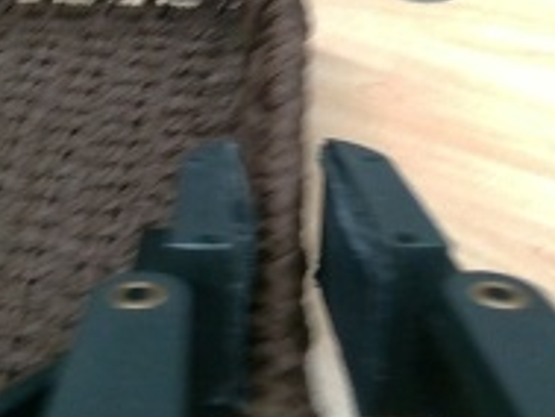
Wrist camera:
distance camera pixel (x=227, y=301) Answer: 77 mm
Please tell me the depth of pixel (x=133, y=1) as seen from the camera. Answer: 289 mm
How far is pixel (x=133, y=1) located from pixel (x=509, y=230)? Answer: 191 mm
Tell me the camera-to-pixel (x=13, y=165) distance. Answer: 233 mm
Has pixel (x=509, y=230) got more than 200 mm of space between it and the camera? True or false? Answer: true
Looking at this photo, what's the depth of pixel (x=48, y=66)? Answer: 268 mm
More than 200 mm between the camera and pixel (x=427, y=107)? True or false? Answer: true
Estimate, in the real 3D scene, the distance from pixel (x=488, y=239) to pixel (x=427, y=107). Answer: 72 mm
